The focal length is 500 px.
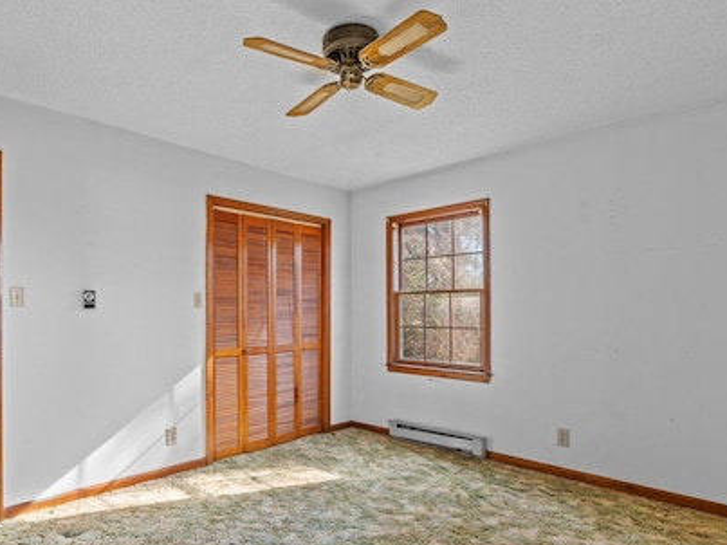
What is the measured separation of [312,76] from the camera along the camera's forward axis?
281cm

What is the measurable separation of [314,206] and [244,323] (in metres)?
1.40

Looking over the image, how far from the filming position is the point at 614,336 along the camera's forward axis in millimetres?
3540

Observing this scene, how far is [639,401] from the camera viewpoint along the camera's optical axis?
11.1 ft

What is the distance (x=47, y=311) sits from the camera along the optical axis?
304 centimetres

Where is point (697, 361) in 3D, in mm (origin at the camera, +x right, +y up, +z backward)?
(2046, -562, -3189)

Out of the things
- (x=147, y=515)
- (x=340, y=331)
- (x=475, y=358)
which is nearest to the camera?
(x=147, y=515)

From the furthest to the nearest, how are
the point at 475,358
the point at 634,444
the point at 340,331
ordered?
1. the point at 340,331
2. the point at 475,358
3. the point at 634,444

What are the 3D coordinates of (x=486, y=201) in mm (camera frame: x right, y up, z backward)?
(1001, 571, -4285)

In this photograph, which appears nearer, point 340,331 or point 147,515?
point 147,515

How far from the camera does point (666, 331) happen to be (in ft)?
10.9

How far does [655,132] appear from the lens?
345 centimetres

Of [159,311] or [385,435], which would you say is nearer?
[159,311]

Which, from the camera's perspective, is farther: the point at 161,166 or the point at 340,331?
the point at 340,331

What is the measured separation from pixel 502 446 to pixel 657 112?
2.59m

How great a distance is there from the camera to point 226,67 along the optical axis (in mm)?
2691

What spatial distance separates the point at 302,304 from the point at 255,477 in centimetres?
173

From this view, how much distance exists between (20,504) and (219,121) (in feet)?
8.82

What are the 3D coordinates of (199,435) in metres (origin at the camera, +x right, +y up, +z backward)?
(-1.29, -1.29, -3.80)

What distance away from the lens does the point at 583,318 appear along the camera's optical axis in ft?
12.1

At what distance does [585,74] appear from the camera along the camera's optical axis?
288 cm

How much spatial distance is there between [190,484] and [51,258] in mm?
1768

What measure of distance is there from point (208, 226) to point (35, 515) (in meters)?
2.29
